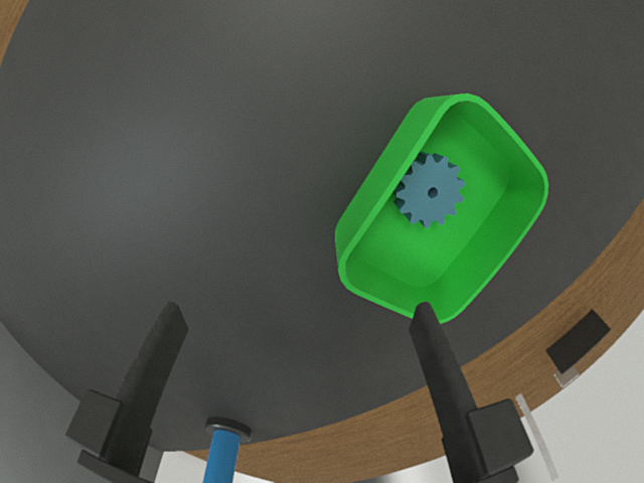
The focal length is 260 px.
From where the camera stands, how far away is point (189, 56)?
139mm

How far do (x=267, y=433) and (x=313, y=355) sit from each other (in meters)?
0.280

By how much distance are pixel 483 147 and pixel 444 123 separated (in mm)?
40

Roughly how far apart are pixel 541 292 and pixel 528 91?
0.782 ft

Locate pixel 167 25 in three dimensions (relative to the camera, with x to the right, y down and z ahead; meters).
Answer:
(-0.117, -0.164, 0.124)

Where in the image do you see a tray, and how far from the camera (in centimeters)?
[465, 239], 20.4 centimeters

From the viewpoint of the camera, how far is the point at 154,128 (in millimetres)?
162

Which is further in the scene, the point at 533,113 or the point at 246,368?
the point at 246,368

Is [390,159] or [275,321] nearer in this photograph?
[390,159]

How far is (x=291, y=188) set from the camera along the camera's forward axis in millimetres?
188

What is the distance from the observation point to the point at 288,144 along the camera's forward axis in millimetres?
173

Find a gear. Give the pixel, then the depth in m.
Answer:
(421, 184), 0.165 m

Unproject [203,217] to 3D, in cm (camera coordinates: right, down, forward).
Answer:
(-9.7, -1.9, 19.8)

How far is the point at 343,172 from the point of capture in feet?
0.599

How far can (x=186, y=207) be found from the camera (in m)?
0.193

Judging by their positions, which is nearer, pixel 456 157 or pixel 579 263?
pixel 456 157

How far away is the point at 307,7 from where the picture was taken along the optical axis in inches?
4.98

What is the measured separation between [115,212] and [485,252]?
33.2 cm

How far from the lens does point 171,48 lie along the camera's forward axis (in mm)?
134
